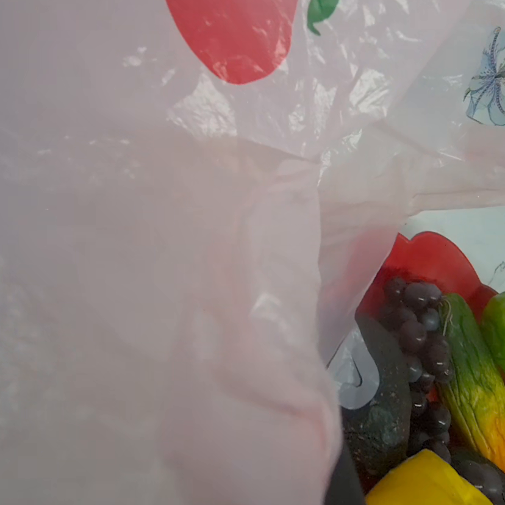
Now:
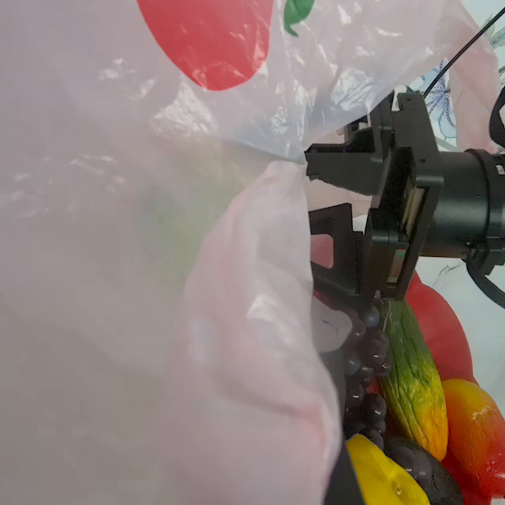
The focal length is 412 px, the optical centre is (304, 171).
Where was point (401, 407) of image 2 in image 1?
[463, 415]
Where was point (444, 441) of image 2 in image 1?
out of view
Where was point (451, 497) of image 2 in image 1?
out of view
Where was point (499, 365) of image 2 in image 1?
out of view
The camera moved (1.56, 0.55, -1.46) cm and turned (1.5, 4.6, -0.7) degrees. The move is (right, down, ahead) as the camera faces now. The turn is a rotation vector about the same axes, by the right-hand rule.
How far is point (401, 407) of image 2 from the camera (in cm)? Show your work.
In image 1: (463, 415)
Lens distortion: small, but non-square pixels can throw off triangulation
Depth by eye ≈ 33.3 cm
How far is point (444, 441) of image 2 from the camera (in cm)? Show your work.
In image 1: out of view, so can't triangulate
Depth by eye ≈ 33.0 cm
